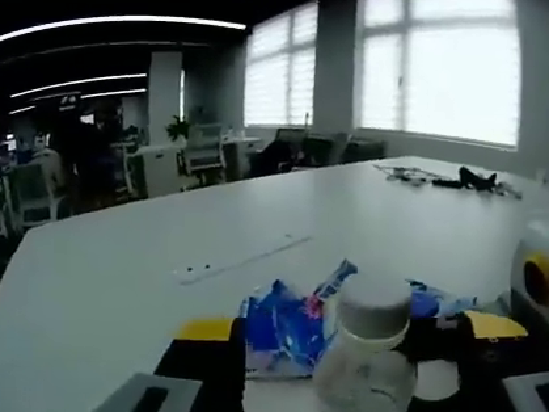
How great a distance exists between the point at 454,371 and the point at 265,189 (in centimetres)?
84.2

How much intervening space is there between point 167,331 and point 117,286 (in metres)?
0.165

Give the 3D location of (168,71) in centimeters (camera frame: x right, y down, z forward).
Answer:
(-236.5, -268.9, 502.2)

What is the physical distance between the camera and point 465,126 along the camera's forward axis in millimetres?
1896

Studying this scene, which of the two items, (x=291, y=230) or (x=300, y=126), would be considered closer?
(x=291, y=230)

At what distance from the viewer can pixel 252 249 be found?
543 mm

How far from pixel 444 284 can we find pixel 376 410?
13.85 inches

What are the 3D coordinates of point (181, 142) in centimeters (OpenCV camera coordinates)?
(-121.1, -77.7, 333.4)

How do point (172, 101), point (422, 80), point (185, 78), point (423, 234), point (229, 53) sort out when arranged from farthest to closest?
point (185, 78) → point (172, 101) → point (229, 53) → point (422, 80) → point (423, 234)

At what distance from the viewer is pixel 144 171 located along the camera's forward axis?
9.259 feet

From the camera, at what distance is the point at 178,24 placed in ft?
13.678

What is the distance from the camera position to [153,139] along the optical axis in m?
5.138

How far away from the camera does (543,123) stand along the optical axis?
4.224 ft

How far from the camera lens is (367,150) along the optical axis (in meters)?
2.458

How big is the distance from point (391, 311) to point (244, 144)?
3.393m

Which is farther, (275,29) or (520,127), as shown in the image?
(275,29)

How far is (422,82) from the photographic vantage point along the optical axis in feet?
7.036

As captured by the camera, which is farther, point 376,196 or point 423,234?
point 376,196

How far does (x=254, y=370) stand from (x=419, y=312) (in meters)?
0.216

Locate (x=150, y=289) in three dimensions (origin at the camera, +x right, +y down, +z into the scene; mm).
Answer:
(-213, 133, 414)

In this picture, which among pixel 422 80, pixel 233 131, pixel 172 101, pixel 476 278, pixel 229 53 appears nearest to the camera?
pixel 476 278

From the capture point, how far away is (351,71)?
8.940ft

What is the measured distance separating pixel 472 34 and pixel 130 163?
3.645 meters
